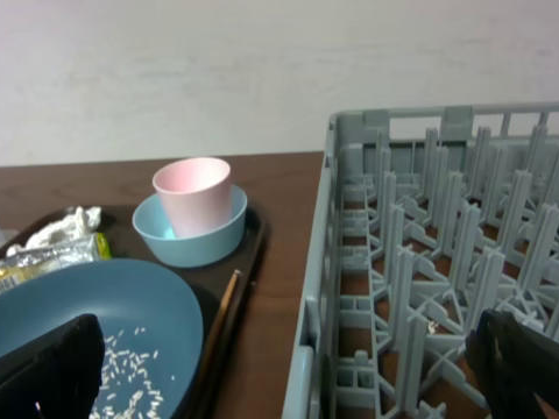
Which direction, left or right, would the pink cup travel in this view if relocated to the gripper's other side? right
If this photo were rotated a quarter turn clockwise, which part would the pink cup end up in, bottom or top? top
